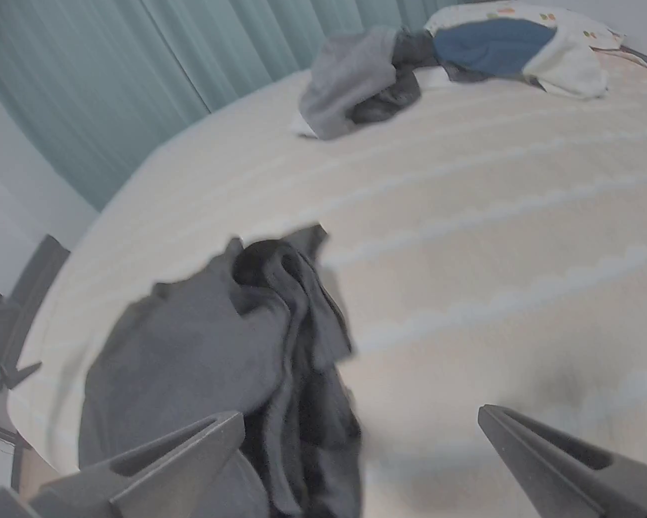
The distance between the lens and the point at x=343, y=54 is 13.1 inches.
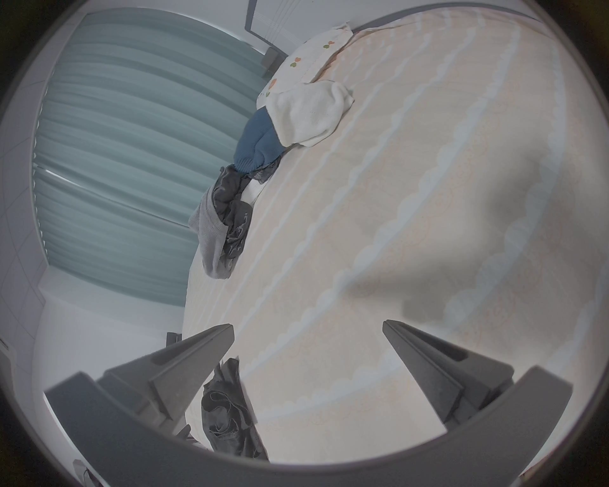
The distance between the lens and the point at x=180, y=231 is 57.8 inches.
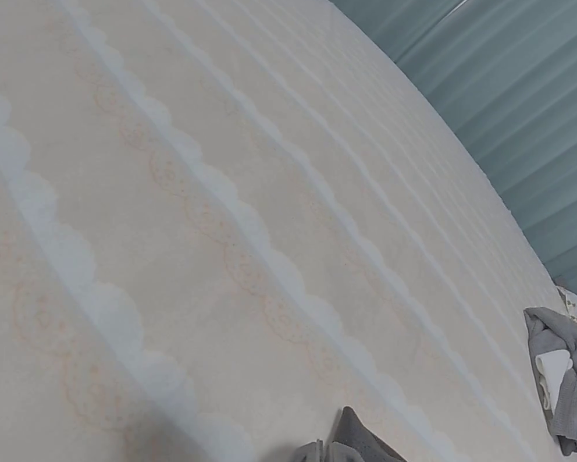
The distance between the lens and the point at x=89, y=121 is 5.2 inches.
